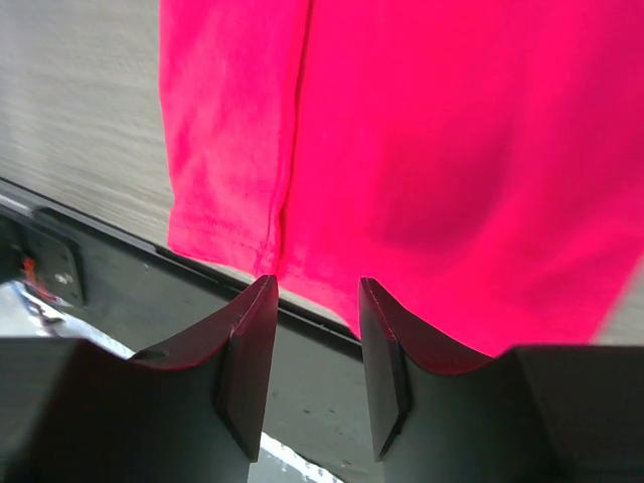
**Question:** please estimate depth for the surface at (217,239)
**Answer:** 9.1 inches

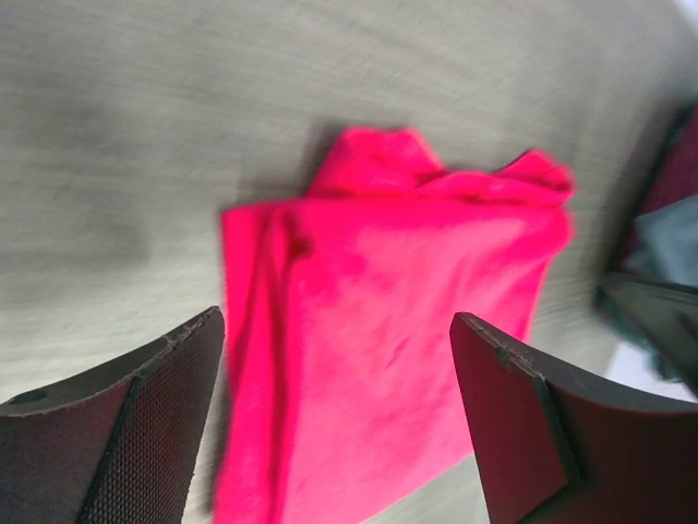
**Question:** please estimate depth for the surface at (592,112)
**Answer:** 13.6 inches

